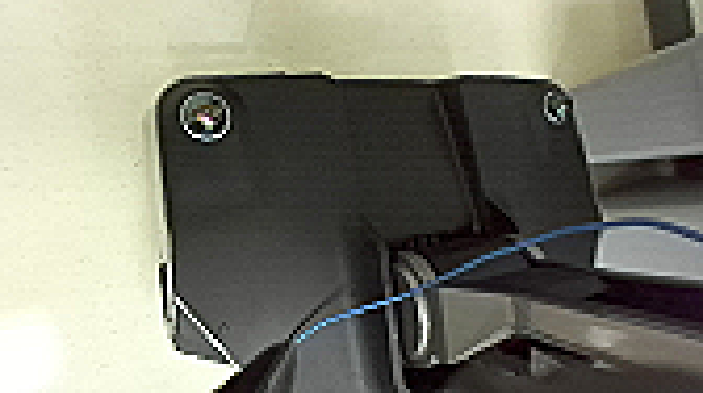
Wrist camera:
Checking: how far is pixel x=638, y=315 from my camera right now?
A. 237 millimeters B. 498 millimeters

A

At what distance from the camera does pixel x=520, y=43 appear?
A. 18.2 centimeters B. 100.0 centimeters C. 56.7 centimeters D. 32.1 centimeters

B

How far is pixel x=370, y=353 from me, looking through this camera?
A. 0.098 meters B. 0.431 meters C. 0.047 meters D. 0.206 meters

B

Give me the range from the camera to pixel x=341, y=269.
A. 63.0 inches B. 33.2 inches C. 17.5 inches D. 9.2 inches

C

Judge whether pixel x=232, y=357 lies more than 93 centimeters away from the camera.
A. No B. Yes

A

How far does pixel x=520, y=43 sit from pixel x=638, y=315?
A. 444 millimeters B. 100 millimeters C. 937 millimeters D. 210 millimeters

C

